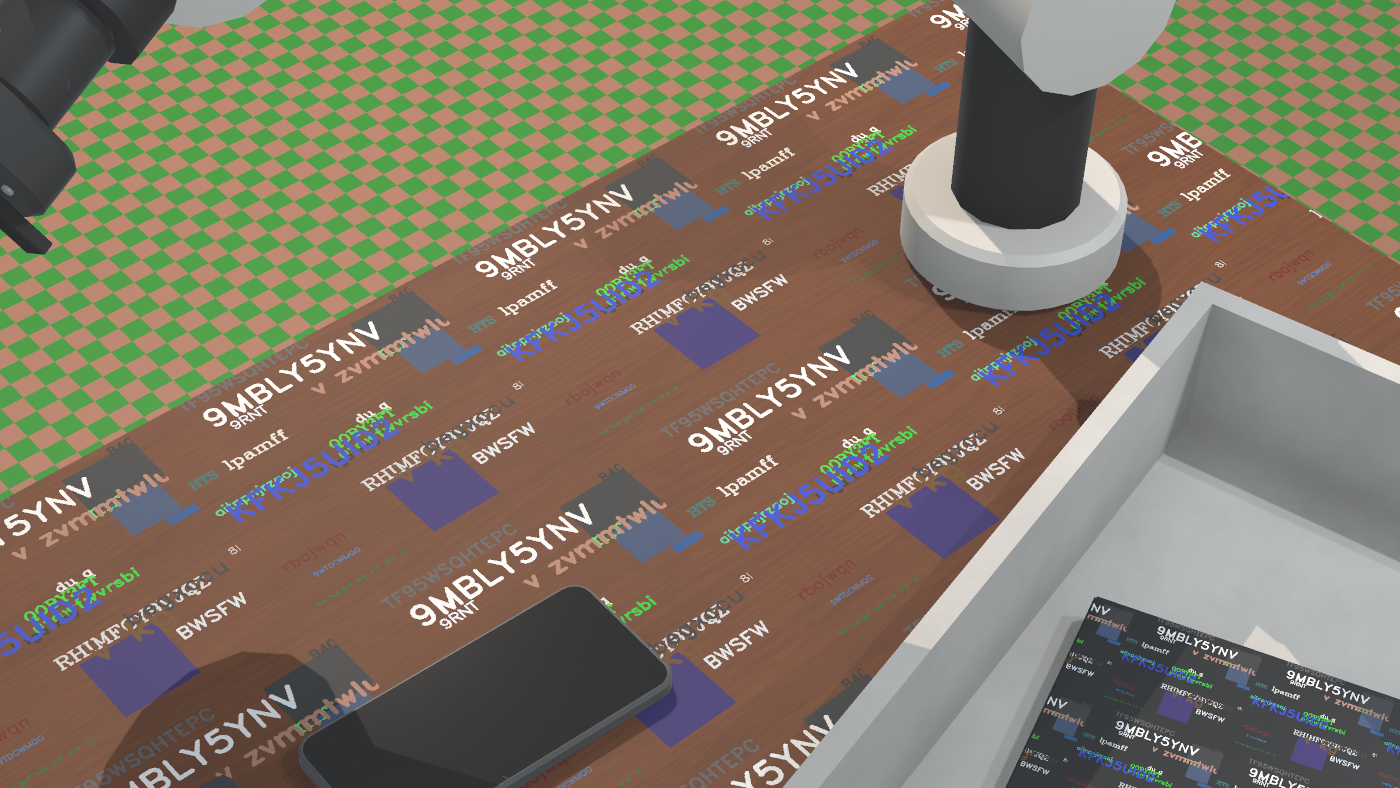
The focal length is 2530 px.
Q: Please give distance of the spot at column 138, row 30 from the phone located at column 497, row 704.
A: 11.8 inches
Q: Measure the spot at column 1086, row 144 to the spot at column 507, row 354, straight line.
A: 11.3 inches
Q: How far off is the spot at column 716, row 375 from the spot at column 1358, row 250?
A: 12.9 inches
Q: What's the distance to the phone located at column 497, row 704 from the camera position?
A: 40.0 inches
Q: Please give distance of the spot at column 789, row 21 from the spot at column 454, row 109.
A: 13.3 inches
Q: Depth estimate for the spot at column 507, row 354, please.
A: 46.3 inches
